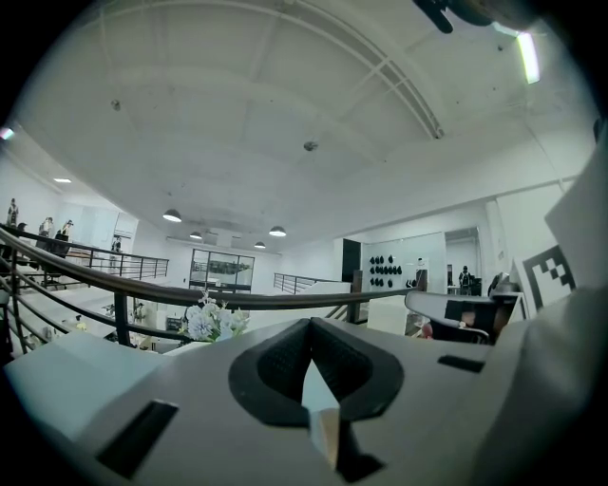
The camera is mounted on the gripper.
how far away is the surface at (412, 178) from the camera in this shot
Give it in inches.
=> 82.2 inches
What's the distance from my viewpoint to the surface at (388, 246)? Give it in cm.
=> 421.1 centimetres
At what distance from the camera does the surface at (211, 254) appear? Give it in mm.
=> 6283 millimetres
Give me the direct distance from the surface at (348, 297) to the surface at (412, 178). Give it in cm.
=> 250.6 centimetres
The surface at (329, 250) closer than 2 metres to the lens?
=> nope
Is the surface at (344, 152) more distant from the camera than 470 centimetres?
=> nope
